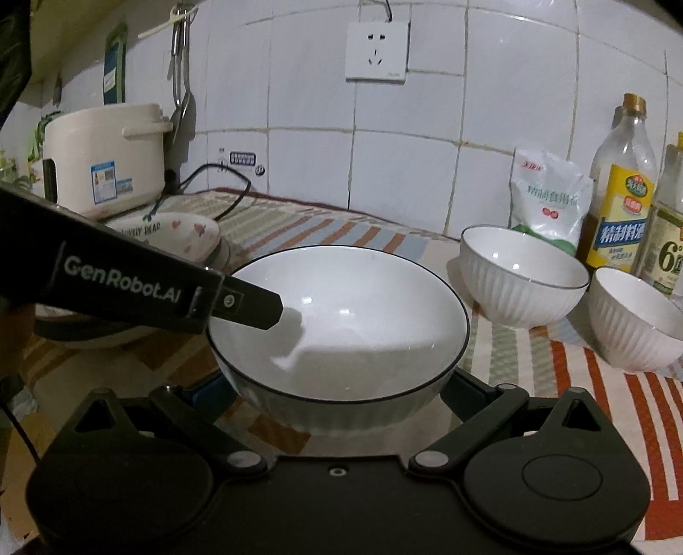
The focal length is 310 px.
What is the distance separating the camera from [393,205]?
17.62 inches

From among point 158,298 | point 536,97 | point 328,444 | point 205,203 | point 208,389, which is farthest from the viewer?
point 205,203

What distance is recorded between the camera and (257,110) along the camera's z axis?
0.461 metres

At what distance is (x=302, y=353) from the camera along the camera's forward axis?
165 millimetres

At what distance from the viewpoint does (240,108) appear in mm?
470

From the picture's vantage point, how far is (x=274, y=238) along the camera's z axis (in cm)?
37.6

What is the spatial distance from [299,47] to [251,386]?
50.0 centimetres

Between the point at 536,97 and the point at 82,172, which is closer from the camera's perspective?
the point at 536,97

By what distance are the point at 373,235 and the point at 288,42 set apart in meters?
0.345

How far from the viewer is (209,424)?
6.9cm

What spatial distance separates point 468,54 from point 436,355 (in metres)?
0.394

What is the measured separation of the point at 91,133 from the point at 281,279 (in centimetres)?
48.0

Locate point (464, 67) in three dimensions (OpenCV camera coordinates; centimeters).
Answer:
(16.4, -29.6, 30.7)

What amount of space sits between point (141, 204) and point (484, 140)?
58.4cm

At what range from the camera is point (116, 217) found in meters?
0.466

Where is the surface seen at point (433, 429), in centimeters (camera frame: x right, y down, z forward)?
(5.3, 7.2, 15.6)

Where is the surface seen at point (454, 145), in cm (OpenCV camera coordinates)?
(15.7, -20.1, 36.9)

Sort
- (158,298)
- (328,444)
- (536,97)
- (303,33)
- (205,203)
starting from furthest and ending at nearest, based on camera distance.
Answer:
(205,203), (303,33), (536,97), (328,444), (158,298)

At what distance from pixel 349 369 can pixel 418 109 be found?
0.369m

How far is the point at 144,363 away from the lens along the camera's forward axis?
184 mm

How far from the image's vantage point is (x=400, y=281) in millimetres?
170

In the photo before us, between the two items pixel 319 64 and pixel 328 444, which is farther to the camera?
pixel 319 64
